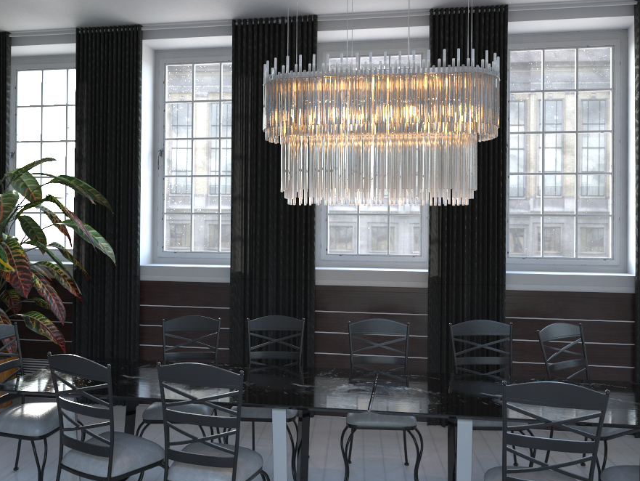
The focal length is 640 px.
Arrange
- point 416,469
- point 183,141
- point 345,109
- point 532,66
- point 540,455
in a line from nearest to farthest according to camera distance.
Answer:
point 345,109 < point 416,469 < point 540,455 < point 532,66 < point 183,141

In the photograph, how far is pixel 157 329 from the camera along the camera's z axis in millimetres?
5602

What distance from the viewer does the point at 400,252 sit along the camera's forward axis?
561cm

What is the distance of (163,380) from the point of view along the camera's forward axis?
2901mm

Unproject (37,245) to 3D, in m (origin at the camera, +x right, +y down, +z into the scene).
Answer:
(-2.21, 0.04, 4.98)

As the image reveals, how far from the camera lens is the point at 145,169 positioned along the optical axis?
228 inches

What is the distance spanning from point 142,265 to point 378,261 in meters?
2.07

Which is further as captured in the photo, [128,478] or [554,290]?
[554,290]

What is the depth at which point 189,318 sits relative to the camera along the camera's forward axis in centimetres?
436

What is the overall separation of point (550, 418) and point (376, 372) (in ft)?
3.76

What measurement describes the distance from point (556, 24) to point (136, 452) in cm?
440

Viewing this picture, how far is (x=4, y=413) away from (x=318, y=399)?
1910 mm

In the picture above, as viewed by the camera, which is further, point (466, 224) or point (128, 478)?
point (466, 224)

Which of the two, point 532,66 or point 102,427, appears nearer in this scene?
point 102,427

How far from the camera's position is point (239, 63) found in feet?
17.6

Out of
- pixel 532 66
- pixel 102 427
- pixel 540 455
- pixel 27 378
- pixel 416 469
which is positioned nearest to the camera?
pixel 27 378

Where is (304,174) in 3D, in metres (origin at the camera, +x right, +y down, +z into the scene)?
(-0.08, -0.35, 3.39)

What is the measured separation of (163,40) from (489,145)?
2945 mm

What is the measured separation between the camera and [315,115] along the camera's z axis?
3315 millimetres

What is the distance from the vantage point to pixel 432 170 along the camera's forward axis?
3.30 meters

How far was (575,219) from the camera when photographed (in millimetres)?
5372

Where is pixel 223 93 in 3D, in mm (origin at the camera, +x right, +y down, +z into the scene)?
(-883, -1349, 5844)

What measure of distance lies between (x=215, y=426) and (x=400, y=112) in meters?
1.75
